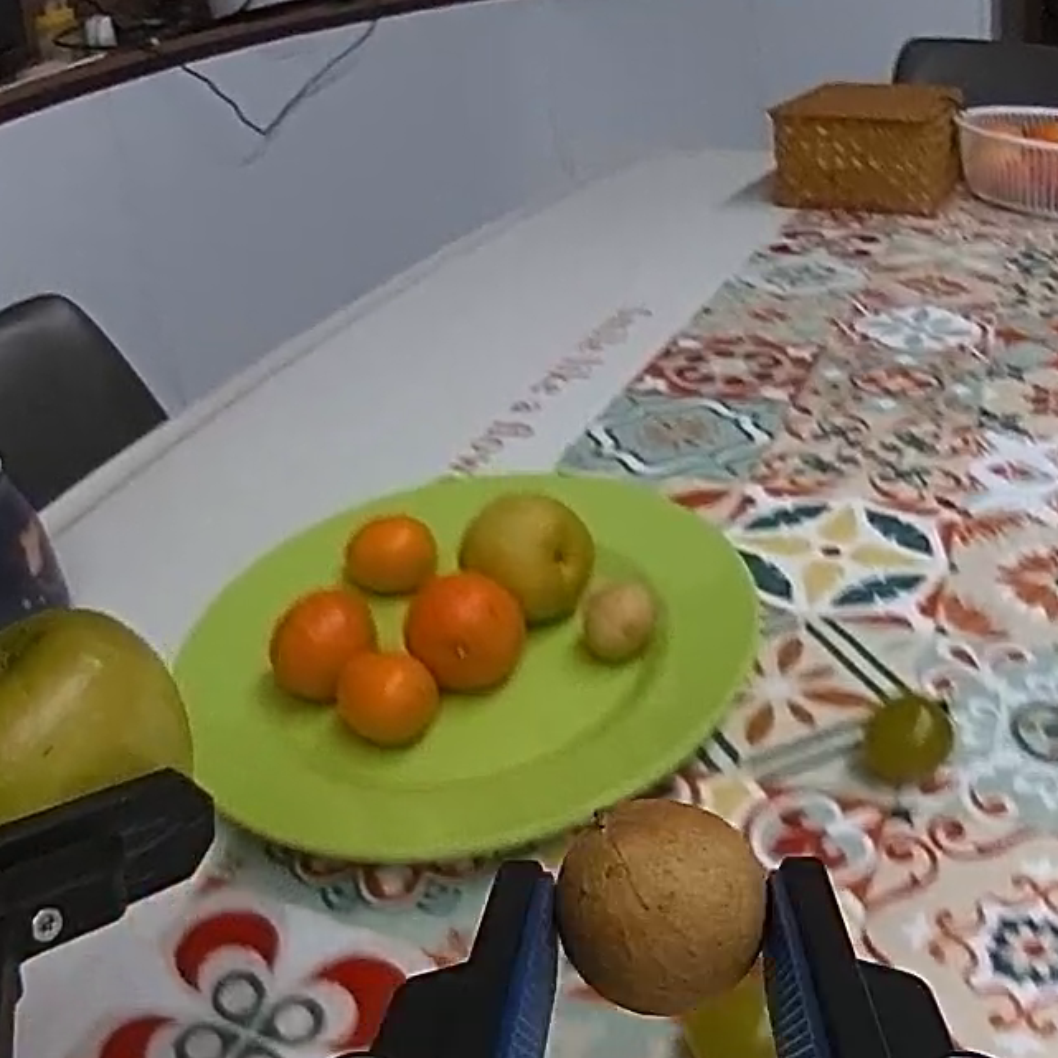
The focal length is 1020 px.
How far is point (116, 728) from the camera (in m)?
0.14
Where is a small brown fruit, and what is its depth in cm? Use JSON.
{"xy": [657, 882], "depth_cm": 10.5}
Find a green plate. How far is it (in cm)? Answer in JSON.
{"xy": [575, 733], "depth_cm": 33.6}
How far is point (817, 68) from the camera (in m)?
1.76
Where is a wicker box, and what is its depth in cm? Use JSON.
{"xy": [850, 144], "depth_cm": 84.9}
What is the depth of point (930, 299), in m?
0.67
